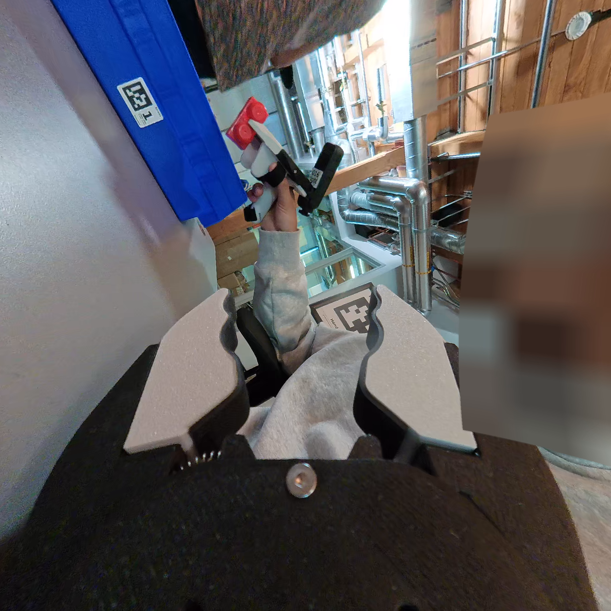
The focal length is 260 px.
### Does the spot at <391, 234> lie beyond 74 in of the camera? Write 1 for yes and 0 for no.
1

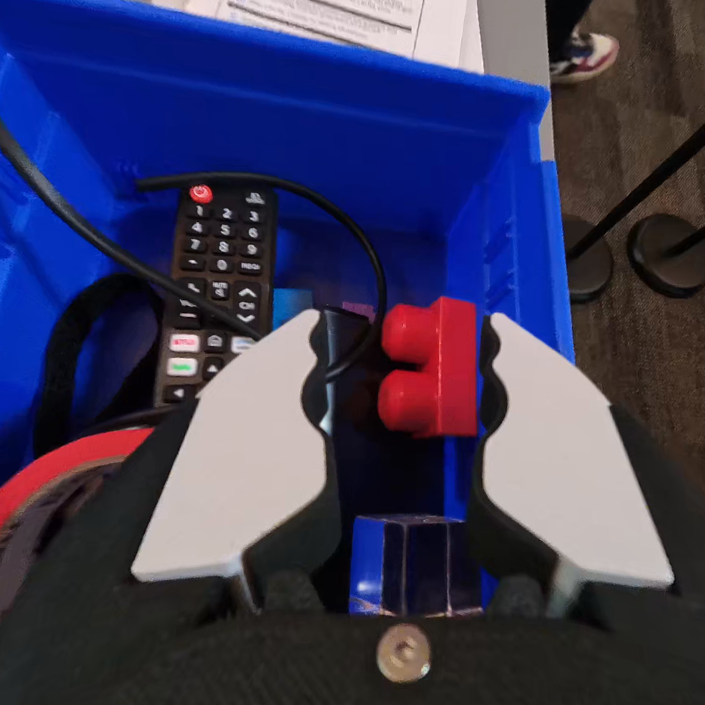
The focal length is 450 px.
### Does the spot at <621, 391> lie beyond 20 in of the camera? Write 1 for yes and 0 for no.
1

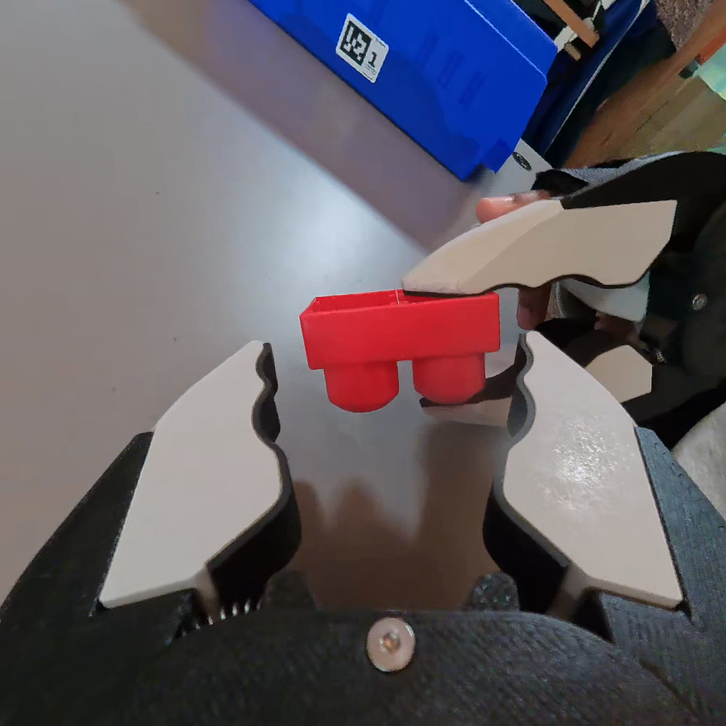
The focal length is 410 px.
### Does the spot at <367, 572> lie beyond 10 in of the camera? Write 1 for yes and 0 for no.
0

